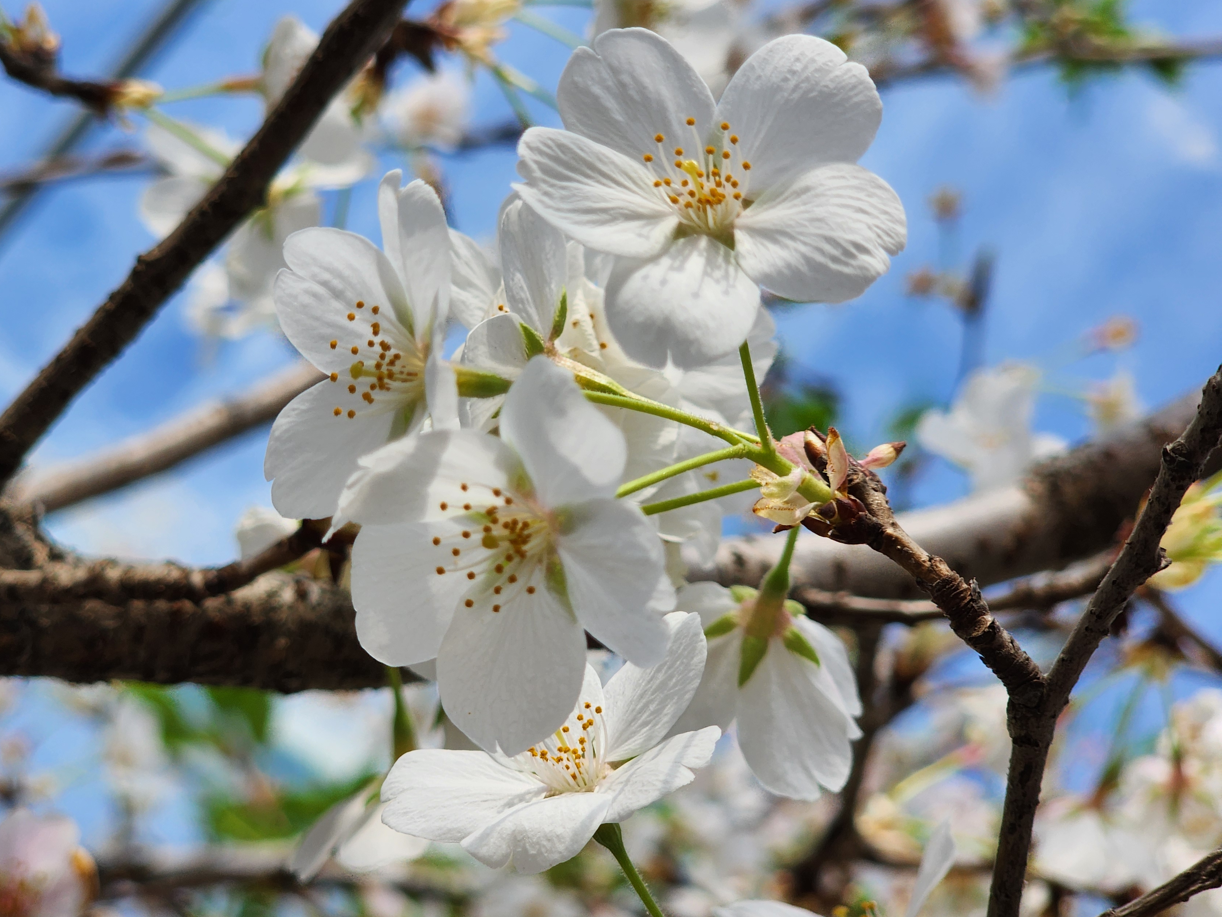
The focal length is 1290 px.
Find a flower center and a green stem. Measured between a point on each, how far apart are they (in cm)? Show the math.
Flower center: pixel (377, 363), depth ≈ 12.9 cm
Green stem: pixel (723, 433), depth ≈ 11.9 cm
Difference in the image plane ≈ 3.3 cm
Depth difference = 12.9 − 11.9 = 1.0 cm
Distance = √(difference in the image plane² + depth difference²) = √(3.3² + 1.0²) = 3.4 cm
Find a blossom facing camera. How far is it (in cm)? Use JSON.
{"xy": [507, 558], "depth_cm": 11.9}
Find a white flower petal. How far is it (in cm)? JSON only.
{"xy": [425, 477], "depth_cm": 10.8}
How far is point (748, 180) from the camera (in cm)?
12.3
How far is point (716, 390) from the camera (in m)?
0.142
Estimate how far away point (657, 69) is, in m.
0.121
